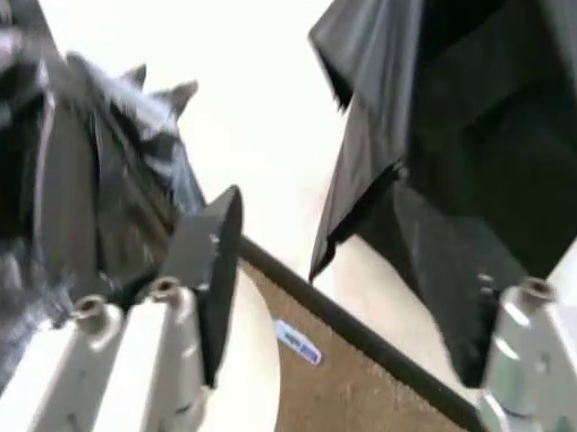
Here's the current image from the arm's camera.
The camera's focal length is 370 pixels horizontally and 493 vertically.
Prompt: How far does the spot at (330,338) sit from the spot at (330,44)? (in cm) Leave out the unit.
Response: 48.4

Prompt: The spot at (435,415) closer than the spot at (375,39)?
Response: no

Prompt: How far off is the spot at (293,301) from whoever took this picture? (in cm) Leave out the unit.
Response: 68.9

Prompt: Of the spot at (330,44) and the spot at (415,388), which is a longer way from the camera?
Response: spot at (415,388)

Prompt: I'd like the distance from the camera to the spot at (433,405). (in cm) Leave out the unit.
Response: 59.5

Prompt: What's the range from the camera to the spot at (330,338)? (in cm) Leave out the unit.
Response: 65.3

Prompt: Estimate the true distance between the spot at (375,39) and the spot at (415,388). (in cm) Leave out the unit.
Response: 49.7

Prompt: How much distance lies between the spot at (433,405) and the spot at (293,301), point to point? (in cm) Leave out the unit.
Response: 26.7

